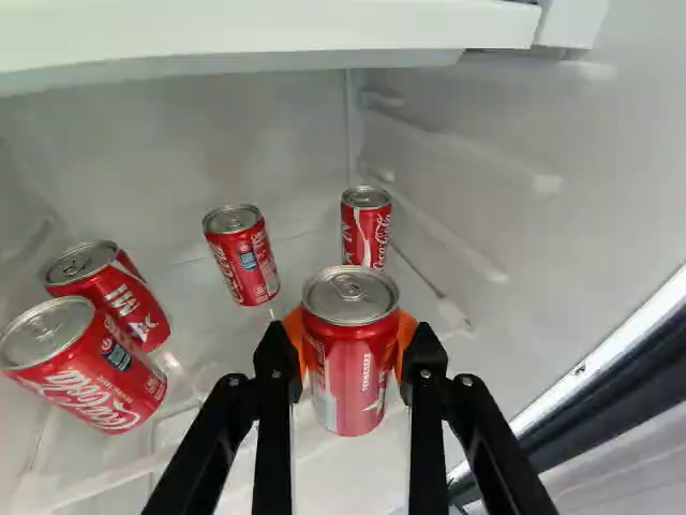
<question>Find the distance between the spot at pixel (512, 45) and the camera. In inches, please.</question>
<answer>4.5 inches</answer>
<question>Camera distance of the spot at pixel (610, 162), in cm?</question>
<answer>13.6 centimetres</answer>
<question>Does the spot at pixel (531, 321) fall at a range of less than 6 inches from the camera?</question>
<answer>No</answer>
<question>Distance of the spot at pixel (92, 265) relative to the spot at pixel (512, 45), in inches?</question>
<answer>12.0 inches</answer>
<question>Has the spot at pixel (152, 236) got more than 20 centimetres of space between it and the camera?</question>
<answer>Yes</answer>
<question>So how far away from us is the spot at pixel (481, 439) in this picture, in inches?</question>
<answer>3.9 inches</answer>
